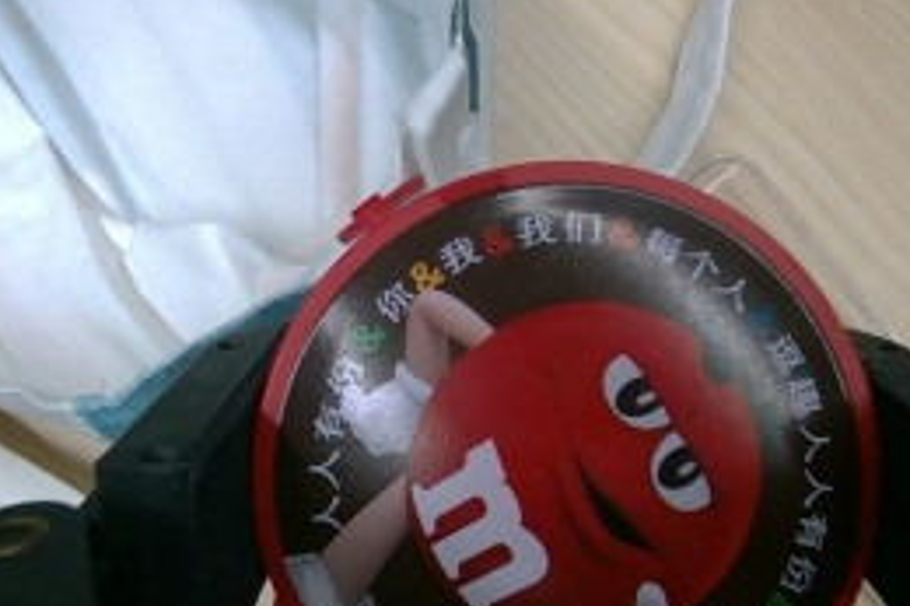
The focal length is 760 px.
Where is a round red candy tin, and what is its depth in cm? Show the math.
Pixel: (568, 471)
Edge pixels: (260, 450), (873, 450)
Span in pixels = 873 - 260 = 613 px
Real span ≈ 6.2 cm
Distance = focal length × real span / span in pixels = 760 × 6.2 / 613 = 7.7 cm
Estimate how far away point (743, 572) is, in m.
0.076
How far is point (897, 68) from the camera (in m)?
0.307
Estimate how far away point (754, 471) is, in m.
0.076
